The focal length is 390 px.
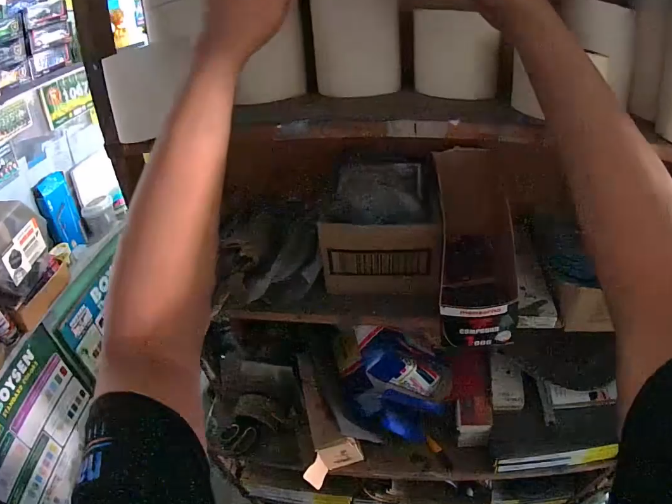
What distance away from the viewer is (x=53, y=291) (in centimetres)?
87.5

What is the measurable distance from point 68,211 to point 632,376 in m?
1.328

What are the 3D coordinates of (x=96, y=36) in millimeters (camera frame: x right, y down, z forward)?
(-254, -230, 306)

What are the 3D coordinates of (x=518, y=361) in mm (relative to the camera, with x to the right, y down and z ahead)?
(291, 172, 554)

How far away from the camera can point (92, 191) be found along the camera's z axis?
3.657 feet

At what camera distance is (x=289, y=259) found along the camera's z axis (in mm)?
474

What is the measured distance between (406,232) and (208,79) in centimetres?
29.7

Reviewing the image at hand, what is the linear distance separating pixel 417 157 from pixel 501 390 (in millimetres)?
372

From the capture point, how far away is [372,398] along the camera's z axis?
0.532m

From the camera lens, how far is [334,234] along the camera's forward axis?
0.465m

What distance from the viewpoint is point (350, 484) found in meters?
0.618

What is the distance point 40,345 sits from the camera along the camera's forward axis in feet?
2.867

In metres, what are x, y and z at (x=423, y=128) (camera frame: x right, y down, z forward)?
(0.076, -0.109, 0.323)

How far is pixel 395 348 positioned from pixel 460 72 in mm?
385

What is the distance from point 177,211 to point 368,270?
277 millimetres

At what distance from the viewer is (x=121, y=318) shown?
0.251 meters

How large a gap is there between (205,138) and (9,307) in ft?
2.908

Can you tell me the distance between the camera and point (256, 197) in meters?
0.547
